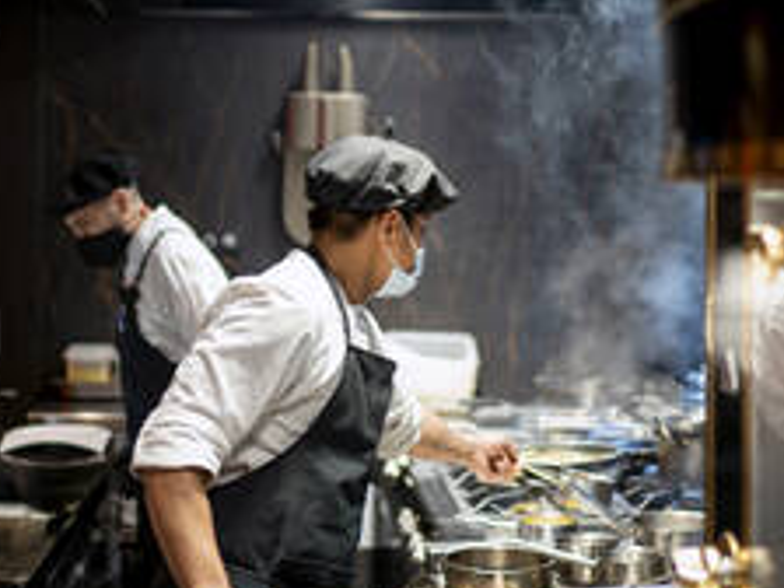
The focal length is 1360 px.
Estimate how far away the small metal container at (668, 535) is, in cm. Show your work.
Endpoints: (642, 532), (704, 532)
Actual size ≈ 14.0 cm
Apparent size = 704 − 642 = 62 px
Distance from the camera = focal length × actual size ÷ apparent size = 1360 × 14.0 ÷ 62 = 307.1 cm
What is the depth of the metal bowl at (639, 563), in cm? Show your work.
Endpoints: (603, 569), (668, 565)
Actual size ≈ 13.9 cm
Apparent size = √((668 − 603)² + (569 − 565)²) = 65 px
Distance from the camera = focal length × actual size ÷ apparent size = 1360 × 13.9 ÷ 65 = 290.8 cm
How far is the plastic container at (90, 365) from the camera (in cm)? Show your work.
Endpoints: (62, 360), (118, 360)
Actual size ≈ 25.5 cm
Apparent size = 118 − 62 = 56 px
Distance from the camera = focal length × actual size ÷ apparent size = 1360 × 25.5 ÷ 56 = 619.3 cm
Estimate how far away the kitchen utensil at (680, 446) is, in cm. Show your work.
Endpoints: (680, 416), (680, 482)
Actual size ≈ 17.7 cm
Apparent size = 482 − 416 = 66 px
Distance from the camera = focal length × actual size ÷ apparent size = 1360 × 17.7 ÷ 66 = 364.7 cm
